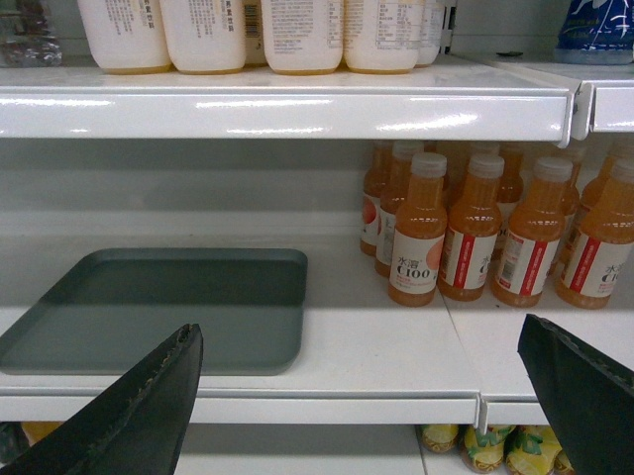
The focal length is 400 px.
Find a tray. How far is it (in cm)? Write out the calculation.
Position in the image: (60, 335)
Edges: (28, 311), (302, 311)
Apparent size = 302 - 28 = 274 px
True size ~ 34.9 cm
Depth = focal length * true size / apparent size = 400 * 34.9 / 274 = 50.9 cm
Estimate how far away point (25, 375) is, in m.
0.425
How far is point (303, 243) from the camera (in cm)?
65.6
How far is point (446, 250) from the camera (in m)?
0.517
